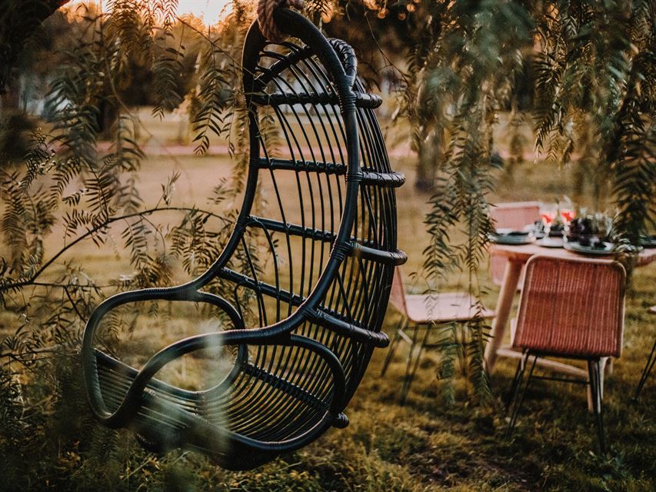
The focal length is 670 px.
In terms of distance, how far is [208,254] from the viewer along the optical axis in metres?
1.67

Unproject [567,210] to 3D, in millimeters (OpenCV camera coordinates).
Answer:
(1295, -194, 3605)

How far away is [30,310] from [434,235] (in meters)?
1.58

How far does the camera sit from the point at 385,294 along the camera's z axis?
54.1 inches

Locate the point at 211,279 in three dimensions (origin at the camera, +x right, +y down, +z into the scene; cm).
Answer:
(-29, 8, 166)

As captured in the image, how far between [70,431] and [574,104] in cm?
114

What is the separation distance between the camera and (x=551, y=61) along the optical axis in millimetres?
1246

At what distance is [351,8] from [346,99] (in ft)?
2.08

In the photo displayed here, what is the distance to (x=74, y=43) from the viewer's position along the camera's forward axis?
4.09 feet

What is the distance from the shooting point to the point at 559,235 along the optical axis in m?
3.46

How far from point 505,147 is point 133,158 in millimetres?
704

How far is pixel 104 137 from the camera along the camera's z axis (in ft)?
3.55

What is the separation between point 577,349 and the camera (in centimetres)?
281

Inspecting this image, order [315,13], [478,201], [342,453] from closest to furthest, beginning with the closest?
[478,201], [315,13], [342,453]

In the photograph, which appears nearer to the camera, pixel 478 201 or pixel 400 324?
pixel 478 201

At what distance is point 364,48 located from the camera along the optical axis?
5.78 ft

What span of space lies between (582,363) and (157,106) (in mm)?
3406

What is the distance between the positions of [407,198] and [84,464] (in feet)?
3.94

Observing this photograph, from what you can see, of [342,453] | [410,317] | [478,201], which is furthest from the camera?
[410,317]

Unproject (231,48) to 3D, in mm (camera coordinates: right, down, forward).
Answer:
(-240, -495, 1662)

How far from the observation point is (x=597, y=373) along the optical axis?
298 centimetres

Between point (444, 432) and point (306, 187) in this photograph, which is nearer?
point (444, 432)
